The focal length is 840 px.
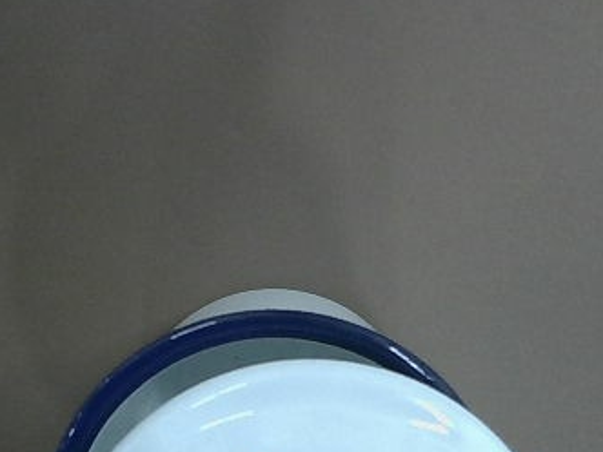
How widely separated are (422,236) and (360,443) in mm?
142

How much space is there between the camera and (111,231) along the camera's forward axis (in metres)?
0.291

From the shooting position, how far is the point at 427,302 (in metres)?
0.296

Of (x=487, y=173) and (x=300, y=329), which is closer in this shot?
(x=300, y=329)

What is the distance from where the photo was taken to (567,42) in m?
0.293

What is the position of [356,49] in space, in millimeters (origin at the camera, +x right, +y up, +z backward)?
(19, 60, -291)

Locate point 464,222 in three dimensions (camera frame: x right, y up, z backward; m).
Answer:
(0.056, 0.001, -0.295)

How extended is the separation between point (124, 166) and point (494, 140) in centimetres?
12.8

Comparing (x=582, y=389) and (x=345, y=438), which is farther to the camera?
(x=582, y=389)

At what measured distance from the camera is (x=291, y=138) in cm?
29.1

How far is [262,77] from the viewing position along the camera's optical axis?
0.290 metres

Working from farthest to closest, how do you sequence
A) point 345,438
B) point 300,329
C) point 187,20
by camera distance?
point 187,20, point 300,329, point 345,438

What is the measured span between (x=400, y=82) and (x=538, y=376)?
113 millimetres

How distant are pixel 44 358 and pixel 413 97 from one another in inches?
6.19

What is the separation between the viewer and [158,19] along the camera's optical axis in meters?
0.288

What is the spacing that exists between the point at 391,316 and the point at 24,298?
0.422 feet

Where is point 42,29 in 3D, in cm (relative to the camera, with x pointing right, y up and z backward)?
(-8.9, 6.7, -28.7)

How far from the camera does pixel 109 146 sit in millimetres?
289

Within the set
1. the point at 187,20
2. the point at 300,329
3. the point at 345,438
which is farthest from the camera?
the point at 187,20

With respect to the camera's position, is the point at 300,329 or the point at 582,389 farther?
the point at 582,389

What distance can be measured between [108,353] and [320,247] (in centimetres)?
8.3

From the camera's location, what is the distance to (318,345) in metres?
0.200

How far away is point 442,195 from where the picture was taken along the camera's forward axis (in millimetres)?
294
